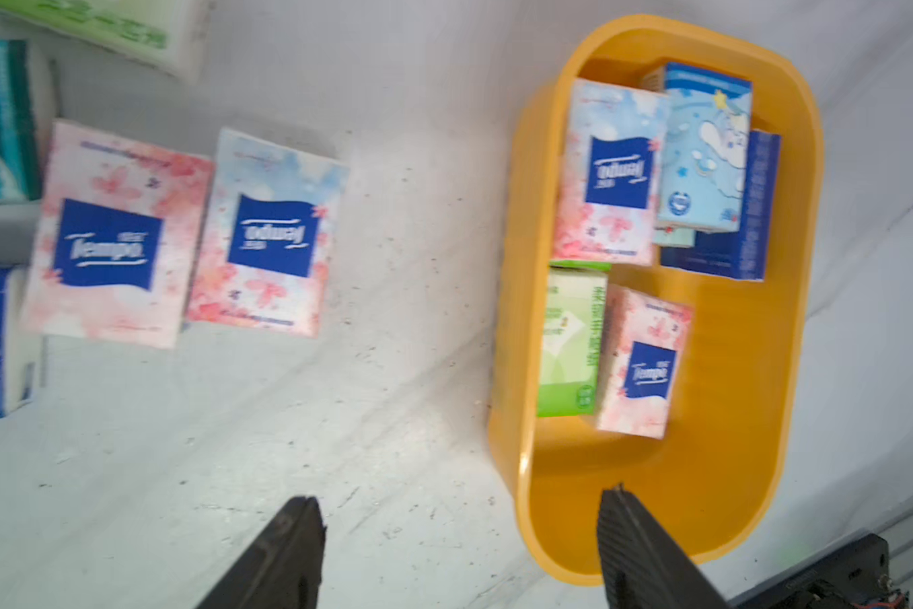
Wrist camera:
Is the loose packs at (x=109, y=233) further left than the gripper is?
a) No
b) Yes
b
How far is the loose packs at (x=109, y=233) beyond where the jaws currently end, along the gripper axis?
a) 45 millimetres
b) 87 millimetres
b
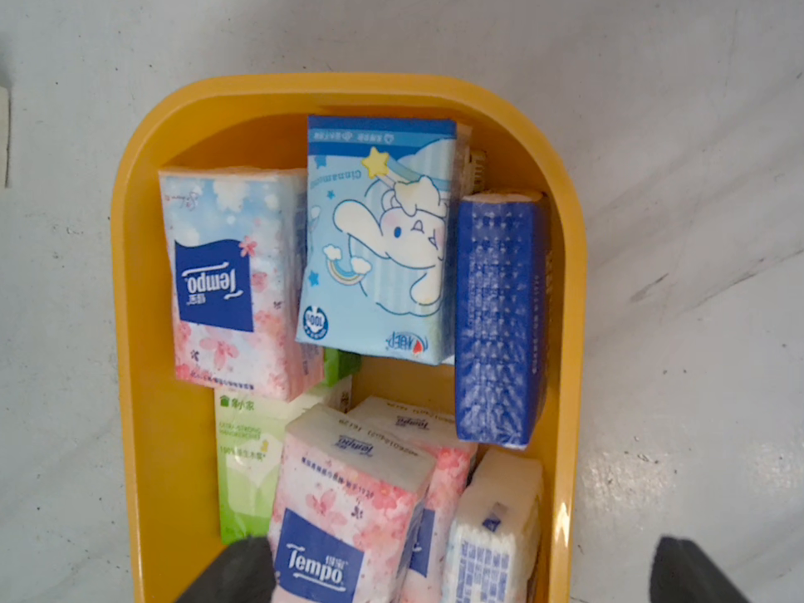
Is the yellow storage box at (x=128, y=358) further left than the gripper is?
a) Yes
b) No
a
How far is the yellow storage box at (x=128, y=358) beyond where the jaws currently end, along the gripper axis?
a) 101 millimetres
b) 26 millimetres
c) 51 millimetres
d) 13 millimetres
a
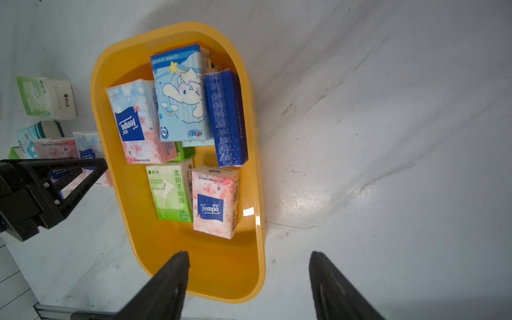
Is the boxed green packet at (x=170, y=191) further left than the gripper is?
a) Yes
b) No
a
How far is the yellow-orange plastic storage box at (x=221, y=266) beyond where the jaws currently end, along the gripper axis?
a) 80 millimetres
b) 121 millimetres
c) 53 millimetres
a
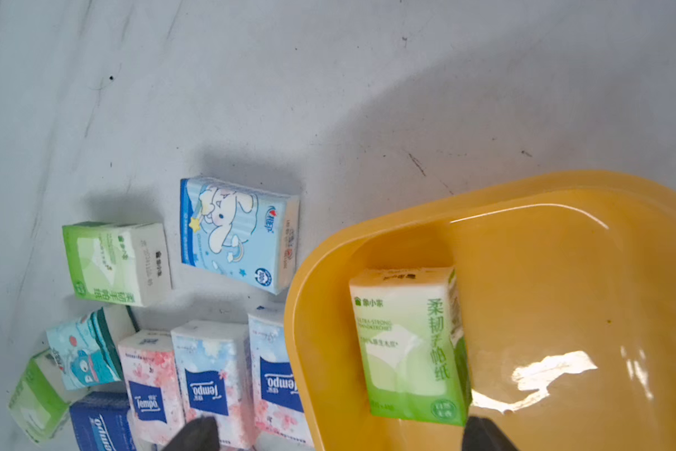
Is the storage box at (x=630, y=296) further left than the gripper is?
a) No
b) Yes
a
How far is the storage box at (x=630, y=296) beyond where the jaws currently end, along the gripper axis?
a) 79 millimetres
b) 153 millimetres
a
